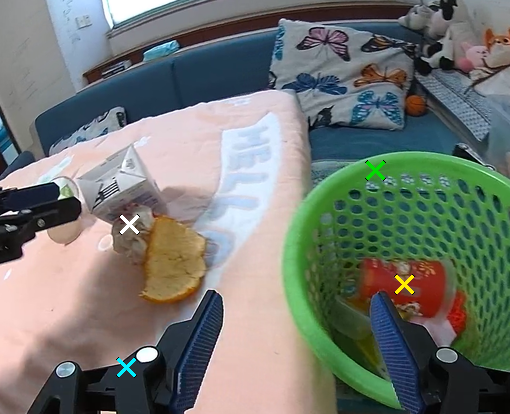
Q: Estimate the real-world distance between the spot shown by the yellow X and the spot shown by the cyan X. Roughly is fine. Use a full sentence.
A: The vector from the spot shown by the yellow X to the spot shown by the cyan X has a length of 32 cm.
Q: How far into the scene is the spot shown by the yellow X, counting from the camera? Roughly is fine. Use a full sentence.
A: Along the camera's viewing axis, the spot shown by the yellow X is 31 cm out.
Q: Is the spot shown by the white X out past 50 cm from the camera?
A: no
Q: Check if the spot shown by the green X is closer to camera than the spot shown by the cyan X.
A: no
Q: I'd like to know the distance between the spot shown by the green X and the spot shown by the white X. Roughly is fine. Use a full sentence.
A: A string stretched from the spot shown by the green X to the spot shown by the white X would measure 26 cm.
